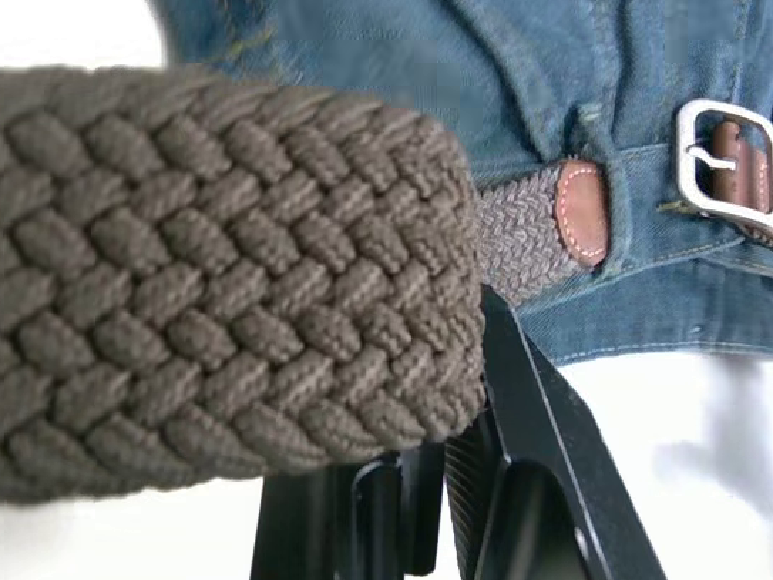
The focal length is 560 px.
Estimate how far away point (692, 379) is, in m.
0.212
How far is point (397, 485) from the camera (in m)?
0.063
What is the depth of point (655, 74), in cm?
17.0
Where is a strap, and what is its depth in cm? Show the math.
Pixel: (190, 275)
Edges: (191, 69), (199, 481)
Span in pixels = sqrt((199 - 191)^2 + (481 - 69)^2) = 412 px
Real span ≈ 4.1 cm
Depth = focal length * real span / span in pixels = 560 * 4.1 / 412 = 5.6 cm
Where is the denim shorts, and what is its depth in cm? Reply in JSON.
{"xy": [550, 54], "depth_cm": 14.9}
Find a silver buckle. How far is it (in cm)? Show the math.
Pixel: (689, 151)
Edges: (729, 104), (729, 218)
Span in pixels = 218 - 104 = 114 px
Real span ≈ 3.8 cm
Depth = focal length * real span / span in pixels = 560 * 3.8 / 114 = 18.7 cm
